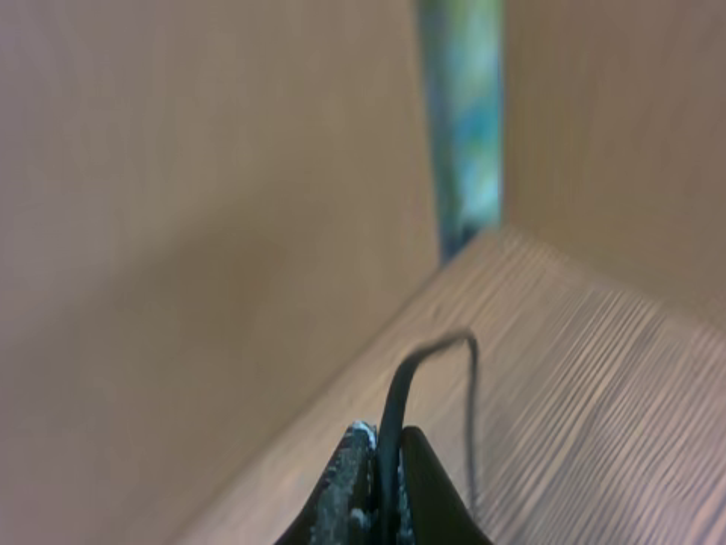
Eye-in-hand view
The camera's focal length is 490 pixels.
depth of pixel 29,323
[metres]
0.208 m

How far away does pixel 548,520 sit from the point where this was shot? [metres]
0.308 m

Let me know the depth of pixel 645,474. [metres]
0.310 m

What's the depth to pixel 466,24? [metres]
0.308 m

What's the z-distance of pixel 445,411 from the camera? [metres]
0.370 m

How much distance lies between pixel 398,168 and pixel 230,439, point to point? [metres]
0.217 m

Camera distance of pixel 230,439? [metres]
0.339 m

